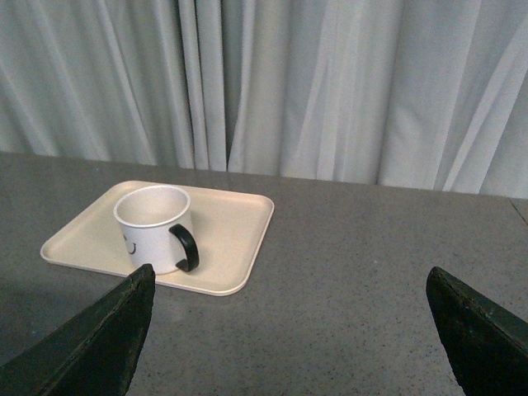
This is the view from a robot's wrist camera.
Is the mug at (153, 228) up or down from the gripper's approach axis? To aim directly at the mug at (153, 228), the end effector must shift, in its own frame, down.
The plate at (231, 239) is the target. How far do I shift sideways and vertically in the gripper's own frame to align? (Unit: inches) Move the gripper 2 inches left and 9 inches down.
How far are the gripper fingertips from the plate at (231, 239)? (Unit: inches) 16 inches from the fingertips.
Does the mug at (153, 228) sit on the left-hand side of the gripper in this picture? Yes
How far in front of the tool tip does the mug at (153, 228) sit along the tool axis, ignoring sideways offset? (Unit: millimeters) Around 242 millimeters to go.
